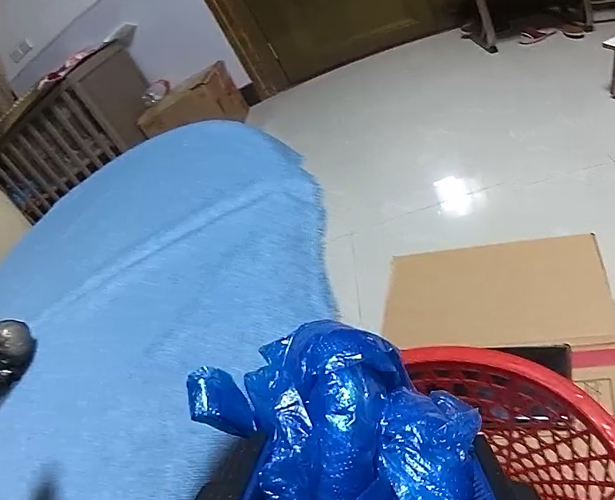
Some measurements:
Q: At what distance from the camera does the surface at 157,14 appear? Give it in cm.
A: I'd estimate 222.8 centimeters.
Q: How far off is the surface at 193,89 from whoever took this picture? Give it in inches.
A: Its depth is about 84.1 inches.
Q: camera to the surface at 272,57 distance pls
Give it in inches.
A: The depth is 98.2 inches.
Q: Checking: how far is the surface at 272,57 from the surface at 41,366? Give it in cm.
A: Around 248.3 centimeters, point to point.
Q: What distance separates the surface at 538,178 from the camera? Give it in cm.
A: That's 112.5 centimeters.
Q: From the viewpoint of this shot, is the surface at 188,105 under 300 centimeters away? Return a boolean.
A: True
